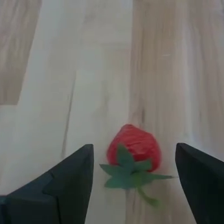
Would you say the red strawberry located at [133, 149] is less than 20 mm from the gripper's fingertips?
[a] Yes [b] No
a
